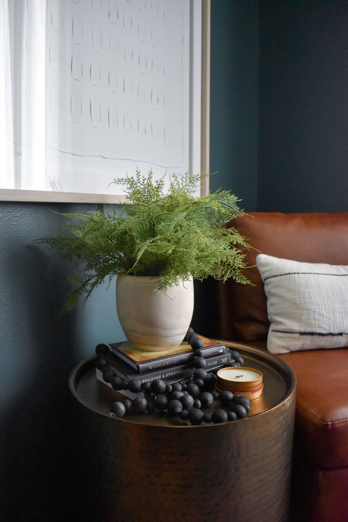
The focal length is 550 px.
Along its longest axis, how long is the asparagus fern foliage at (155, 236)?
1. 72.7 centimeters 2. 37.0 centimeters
2
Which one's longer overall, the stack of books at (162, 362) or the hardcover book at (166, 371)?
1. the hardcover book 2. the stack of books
2
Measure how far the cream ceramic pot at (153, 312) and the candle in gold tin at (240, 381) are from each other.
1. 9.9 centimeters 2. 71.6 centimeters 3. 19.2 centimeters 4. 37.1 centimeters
3
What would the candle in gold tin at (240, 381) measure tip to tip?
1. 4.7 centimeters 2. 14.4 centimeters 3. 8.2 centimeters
3
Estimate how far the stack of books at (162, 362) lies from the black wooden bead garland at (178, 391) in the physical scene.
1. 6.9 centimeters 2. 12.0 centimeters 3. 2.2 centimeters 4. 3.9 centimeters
1
